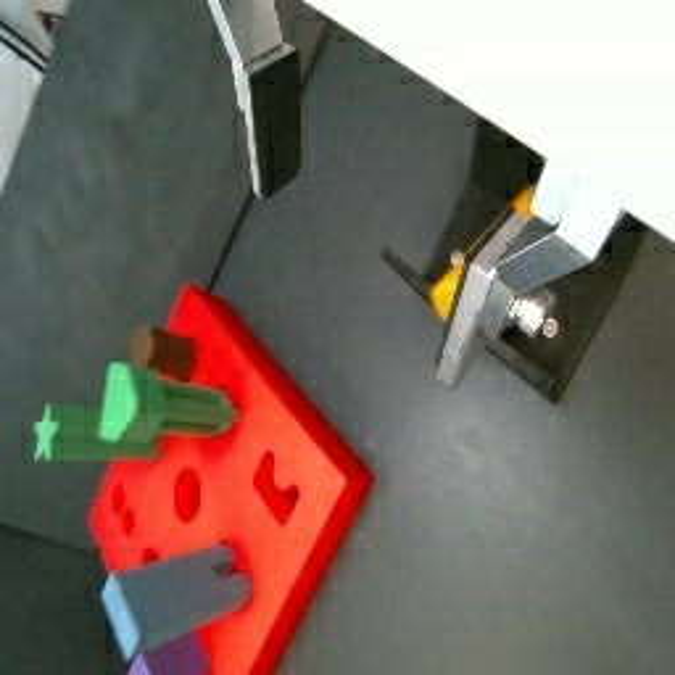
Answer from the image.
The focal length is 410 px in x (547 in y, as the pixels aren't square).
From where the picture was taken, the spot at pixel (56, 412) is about 0.330 metres away.
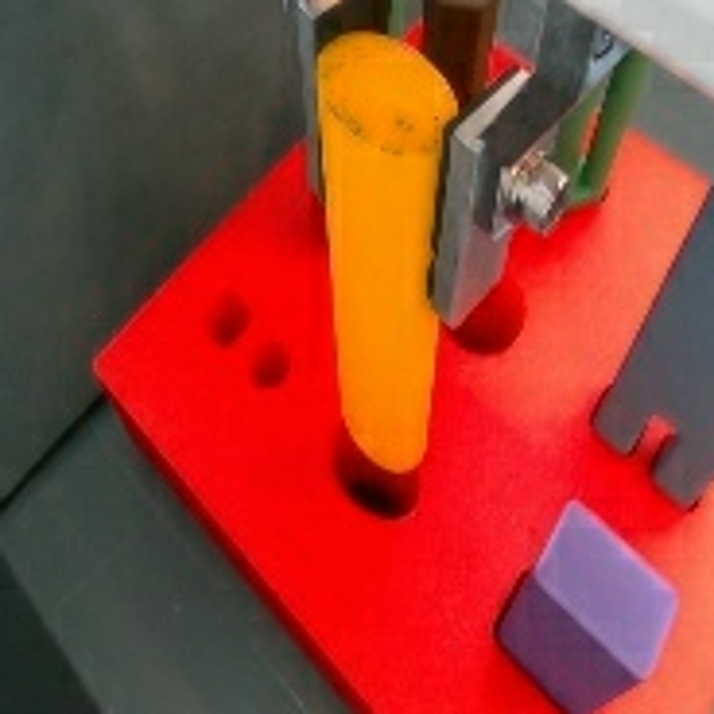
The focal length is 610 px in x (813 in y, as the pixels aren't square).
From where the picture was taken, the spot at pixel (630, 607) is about 0.152 metres away.
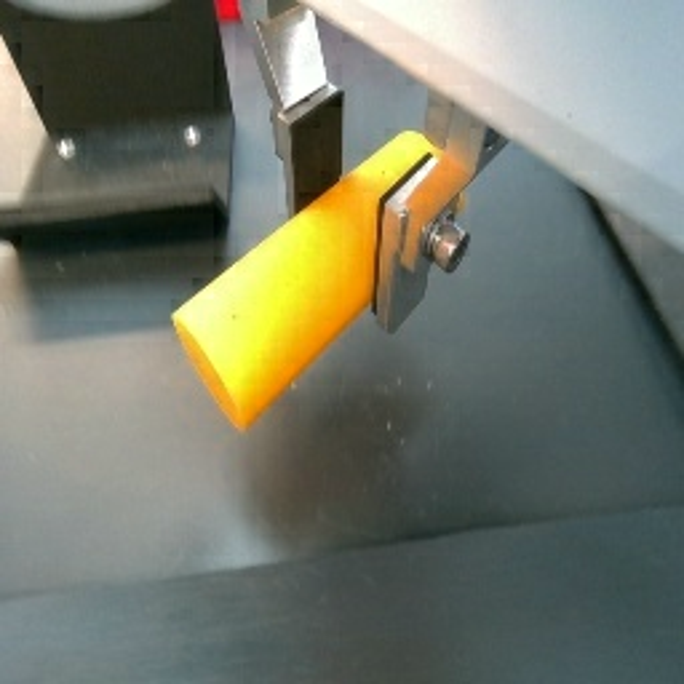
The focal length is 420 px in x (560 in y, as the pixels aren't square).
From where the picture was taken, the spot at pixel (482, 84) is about 0.067 metres away.
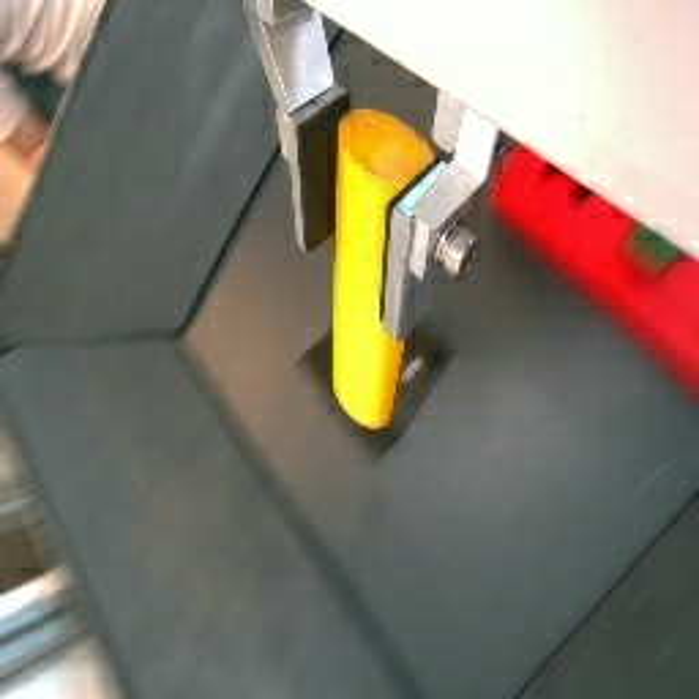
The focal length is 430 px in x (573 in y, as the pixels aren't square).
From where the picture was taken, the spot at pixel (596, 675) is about 0.348 metres away.
